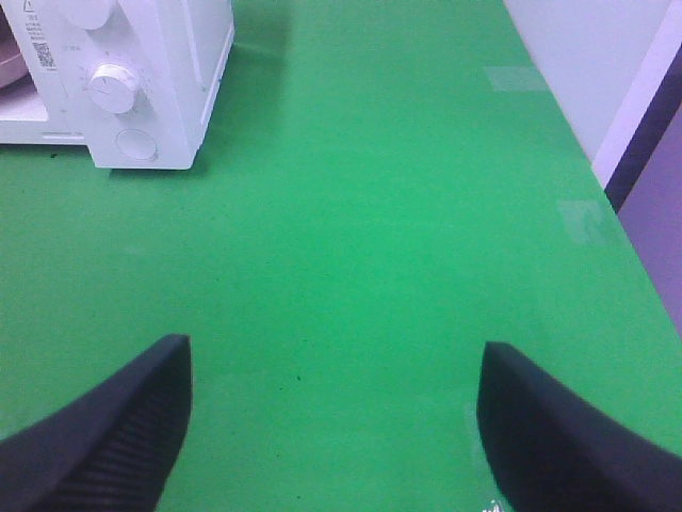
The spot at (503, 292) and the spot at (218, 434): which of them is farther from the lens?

spot at (503, 292)

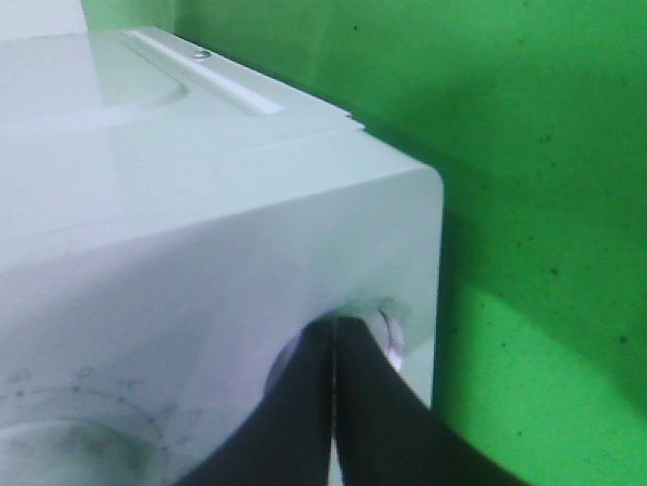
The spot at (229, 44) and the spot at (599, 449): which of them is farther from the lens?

spot at (229, 44)

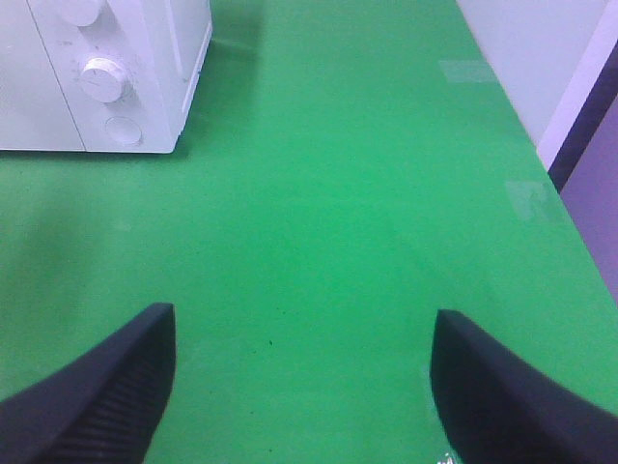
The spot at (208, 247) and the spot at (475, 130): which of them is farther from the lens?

spot at (475, 130)

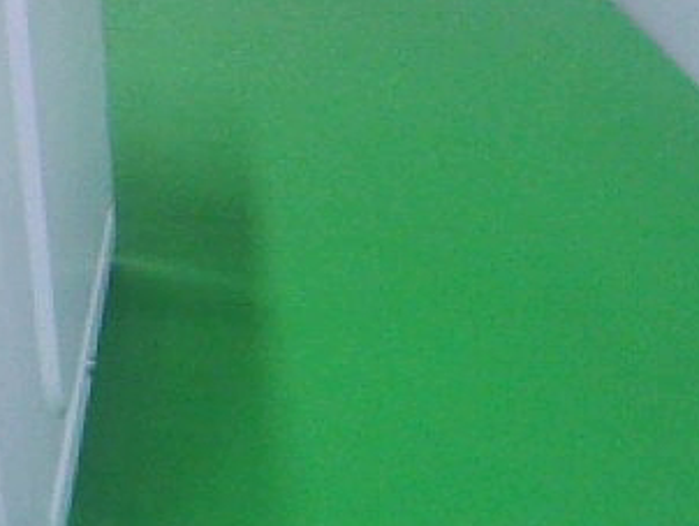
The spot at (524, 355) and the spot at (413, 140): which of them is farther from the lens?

spot at (413, 140)

